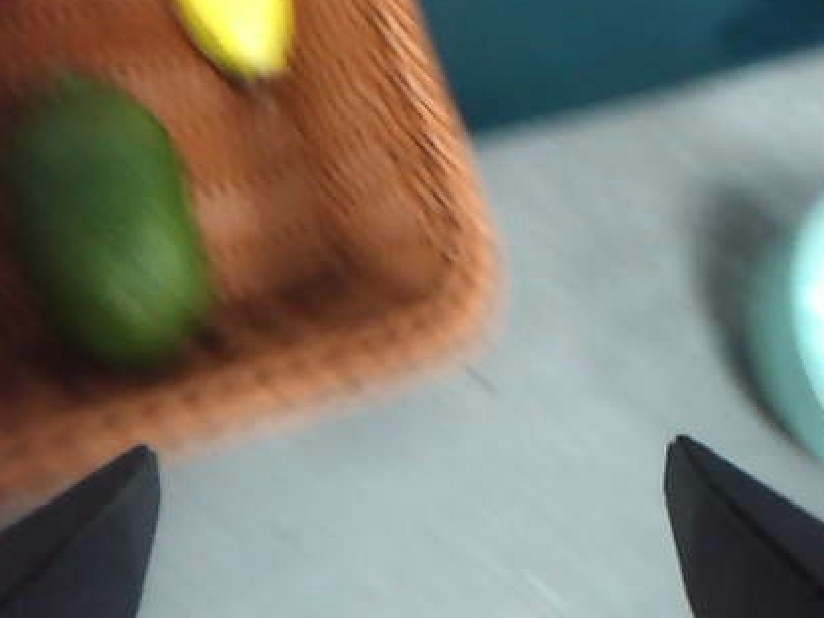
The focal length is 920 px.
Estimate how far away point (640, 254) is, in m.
0.371
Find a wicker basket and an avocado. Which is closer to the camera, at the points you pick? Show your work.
Wicker basket: at (383, 124), depth ~ 30.5 cm
Avocado: at (108, 221), depth ~ 25.3 cm
Depths: 25.3 < 30.5
Closer: avocado
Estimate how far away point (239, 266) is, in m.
0.316
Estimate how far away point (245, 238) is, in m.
0.319
